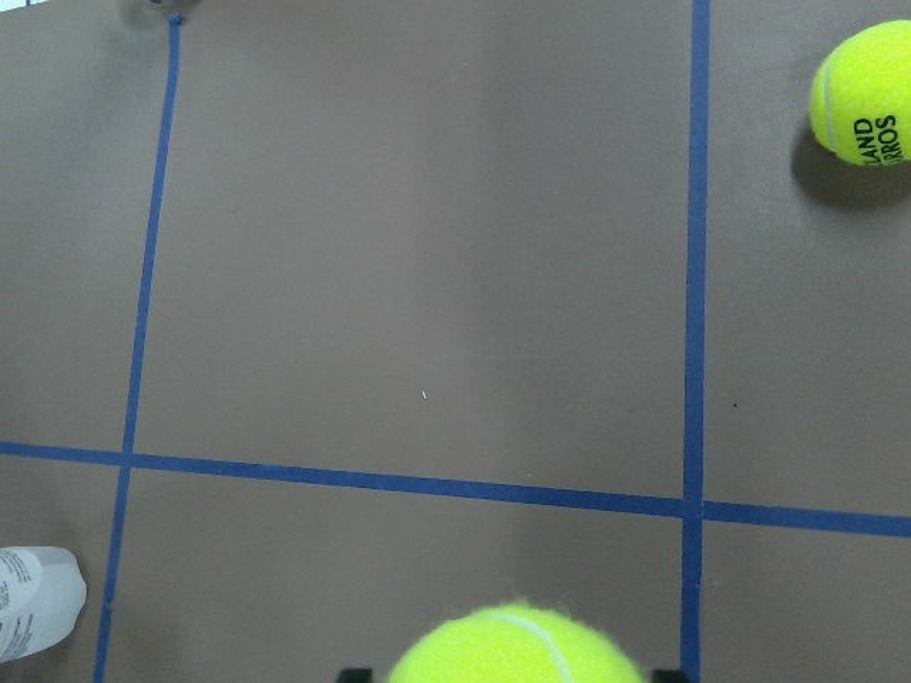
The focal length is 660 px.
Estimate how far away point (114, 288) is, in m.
0.516
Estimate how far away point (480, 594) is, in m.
0.386
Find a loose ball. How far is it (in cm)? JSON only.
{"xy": [861, 93], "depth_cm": 30.8}
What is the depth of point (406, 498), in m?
0.410
